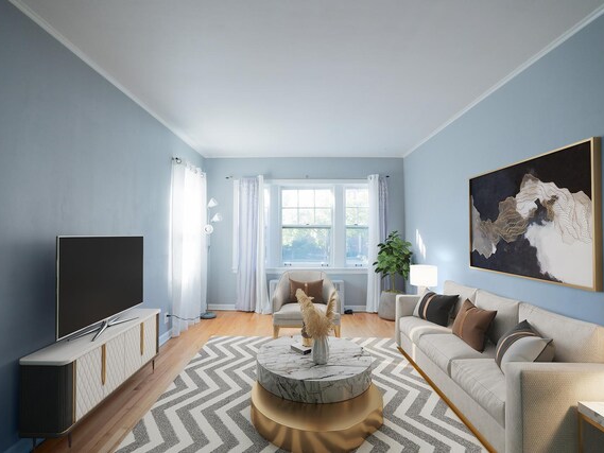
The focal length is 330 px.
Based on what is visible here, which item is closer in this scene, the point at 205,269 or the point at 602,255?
the point at 602,255

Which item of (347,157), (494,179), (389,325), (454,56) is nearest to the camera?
(454,56)

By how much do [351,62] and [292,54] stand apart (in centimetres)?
49

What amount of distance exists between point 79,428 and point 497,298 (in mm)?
3490

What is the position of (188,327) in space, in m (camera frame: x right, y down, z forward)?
(-1.66, 1.47, 4.75)

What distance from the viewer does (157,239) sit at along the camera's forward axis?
3.96 metres

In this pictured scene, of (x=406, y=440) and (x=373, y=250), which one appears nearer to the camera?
(x=406, y=440)

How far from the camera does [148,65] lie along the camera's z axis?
8.99ft

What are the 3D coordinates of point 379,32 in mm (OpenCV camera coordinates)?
(535, -1349, 2308)

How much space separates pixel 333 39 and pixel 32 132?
2145 mm

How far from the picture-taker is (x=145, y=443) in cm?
211

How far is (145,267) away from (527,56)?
4.08 meters

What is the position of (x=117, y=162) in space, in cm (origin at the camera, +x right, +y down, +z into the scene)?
(-178, -61, 312)

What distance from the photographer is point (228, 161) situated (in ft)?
19.3

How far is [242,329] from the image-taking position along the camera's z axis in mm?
4708

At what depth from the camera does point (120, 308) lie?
9.25 feet

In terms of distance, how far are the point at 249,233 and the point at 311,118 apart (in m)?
2.48

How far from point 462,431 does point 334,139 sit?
3.78m

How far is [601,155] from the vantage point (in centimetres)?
216

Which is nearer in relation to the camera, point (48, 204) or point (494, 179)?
point (48, 204)

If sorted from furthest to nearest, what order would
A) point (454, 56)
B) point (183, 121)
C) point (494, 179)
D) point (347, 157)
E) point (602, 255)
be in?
point (347, 157)
point (183, 121)
point (494, 179)
point (454, 56)
point (602, 255)

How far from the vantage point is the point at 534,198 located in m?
2.73

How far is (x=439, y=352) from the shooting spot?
2.78 m
